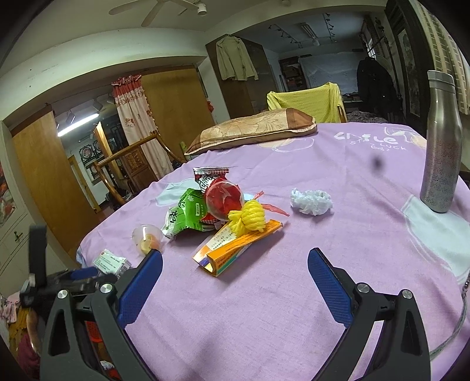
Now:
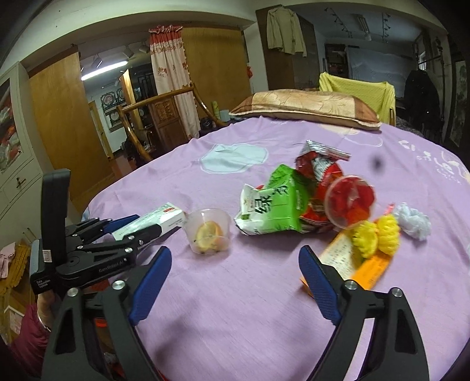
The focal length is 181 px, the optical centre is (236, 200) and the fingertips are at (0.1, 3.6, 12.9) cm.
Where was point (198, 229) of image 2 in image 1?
[141, 239]
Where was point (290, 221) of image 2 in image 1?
[187, 223]
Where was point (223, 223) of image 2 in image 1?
[155, 234]
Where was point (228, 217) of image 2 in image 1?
[159, 229]
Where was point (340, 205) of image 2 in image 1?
[218, 205]
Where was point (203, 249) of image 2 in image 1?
[145, 251]
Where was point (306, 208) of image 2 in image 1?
[206, 214]
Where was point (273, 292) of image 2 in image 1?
[183, 271]
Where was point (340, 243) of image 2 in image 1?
[225, 231]
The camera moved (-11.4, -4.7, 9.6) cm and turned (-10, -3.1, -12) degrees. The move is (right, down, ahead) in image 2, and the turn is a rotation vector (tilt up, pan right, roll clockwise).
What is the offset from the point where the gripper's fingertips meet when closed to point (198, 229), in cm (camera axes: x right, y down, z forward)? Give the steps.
In image 1: (141, 239)
Lens distortion: too large to triangulate
Depth by eye ≈ 19.1 cm
Right of the camera = (x - centre x) · depth / focal length = (198 - 236) · 19.1 / 181 = -4.0 cm
Down from the camera = (y - centre y) · depth / focal length = (229 - 200) · 19.1 / 181 = 3.1 cm
Offset = (right, down, depth) - fingertips = (-4.0, 3.1, 19.1) - (0.1, 3.6, 12.9) = (-4.1, -0.5, 6.2) cm
Between the fingers? no
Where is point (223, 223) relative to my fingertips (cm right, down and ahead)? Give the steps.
In image 1: (155, 234)
Lens distortion: too large to triangulate
Depth by eye ≈ 19.5 cm
Right of the camera = (x - centre x) · depth / focal length = (223 - 236) · 19.5 / 181 = -1.4 cm
Down from the camera = (y - centre y) · depth / focal length = (223 - 200) · 19.5 / 181 = 2.5 cm
Offset = (right, down, depth) - fingertips = (-1.4, 2.5, 19.5) - (0.1, 3.6, 12.9) = (-1.5, -1.1, 6.6) cm
Between the fingers? no
